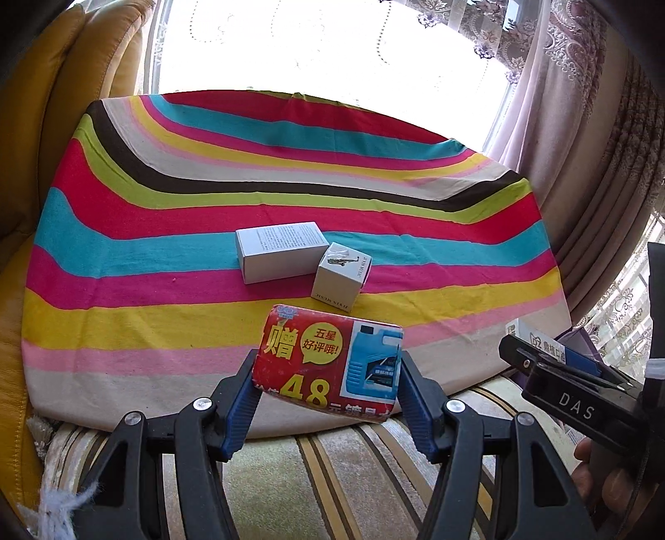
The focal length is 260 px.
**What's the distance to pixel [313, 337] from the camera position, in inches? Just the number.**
4.1

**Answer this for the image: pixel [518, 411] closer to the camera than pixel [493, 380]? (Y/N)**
Y

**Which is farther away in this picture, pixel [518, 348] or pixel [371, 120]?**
pixel [371, 120]

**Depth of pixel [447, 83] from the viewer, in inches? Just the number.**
19.3

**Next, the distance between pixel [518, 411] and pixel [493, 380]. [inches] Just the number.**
2.3

